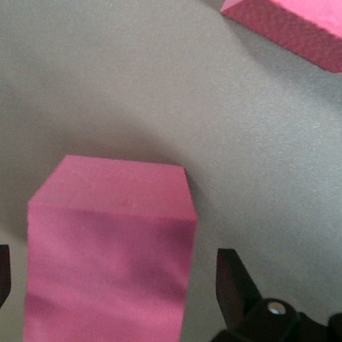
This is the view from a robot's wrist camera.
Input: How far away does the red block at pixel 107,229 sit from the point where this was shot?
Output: ~0.122 m.
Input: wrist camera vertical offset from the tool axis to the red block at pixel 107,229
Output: Up by 0.033 m.
